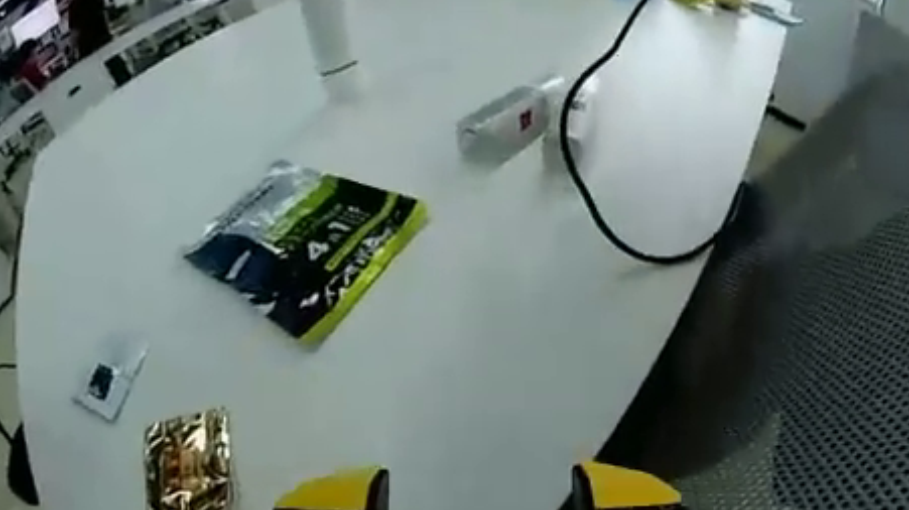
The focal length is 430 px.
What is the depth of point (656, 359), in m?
0.193
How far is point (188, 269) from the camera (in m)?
0.254
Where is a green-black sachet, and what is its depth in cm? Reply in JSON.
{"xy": [311, 242], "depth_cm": 25.6}
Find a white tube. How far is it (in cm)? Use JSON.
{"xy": [323, 5], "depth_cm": 32.3}
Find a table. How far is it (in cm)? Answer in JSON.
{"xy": [476, 349], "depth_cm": 20.4}
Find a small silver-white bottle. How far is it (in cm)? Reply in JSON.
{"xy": [506, 119], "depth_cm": 30.2}
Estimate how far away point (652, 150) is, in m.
0.313
